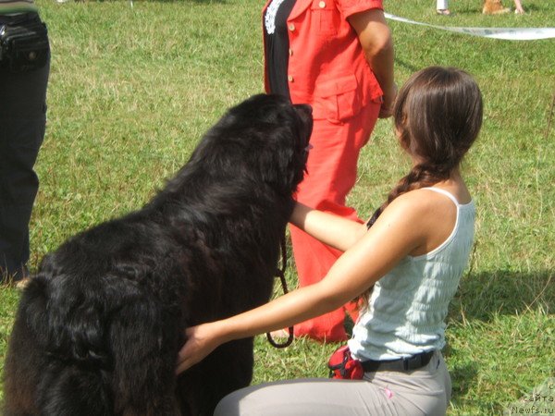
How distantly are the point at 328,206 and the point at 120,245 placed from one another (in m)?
1.86

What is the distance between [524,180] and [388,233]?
15.0ft

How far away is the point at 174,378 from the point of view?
247cm

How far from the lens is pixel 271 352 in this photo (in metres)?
4.25

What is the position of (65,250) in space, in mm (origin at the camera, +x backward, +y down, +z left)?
(-2461, 123, 606)

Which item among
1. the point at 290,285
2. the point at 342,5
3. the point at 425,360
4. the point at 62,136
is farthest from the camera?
the point at 62,136

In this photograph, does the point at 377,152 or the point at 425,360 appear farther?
the point at 377,152

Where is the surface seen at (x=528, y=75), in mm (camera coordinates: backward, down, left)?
(-11547, -1777, -3362)

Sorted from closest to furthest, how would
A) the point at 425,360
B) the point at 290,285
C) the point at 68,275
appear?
the point at 68,275, the point at 425,360, the point at 290,285

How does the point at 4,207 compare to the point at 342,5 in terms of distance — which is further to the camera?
the point at 4,207

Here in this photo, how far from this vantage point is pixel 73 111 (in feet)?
28.9

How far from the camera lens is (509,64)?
12.2 m

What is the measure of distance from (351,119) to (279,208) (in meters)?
1.37

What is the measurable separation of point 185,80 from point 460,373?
7241mm

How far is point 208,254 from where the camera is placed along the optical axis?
2.63m

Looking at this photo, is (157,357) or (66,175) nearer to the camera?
(157,357)

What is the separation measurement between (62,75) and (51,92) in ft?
3.11

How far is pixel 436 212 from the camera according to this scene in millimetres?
2682

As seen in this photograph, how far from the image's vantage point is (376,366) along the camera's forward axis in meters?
2.86

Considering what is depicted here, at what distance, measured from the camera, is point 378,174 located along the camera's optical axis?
716 centimetres

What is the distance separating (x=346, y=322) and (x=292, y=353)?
1.58ft

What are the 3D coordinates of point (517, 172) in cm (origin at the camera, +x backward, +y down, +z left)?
(-714, -29, -199)

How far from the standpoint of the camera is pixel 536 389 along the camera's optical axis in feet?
13.0
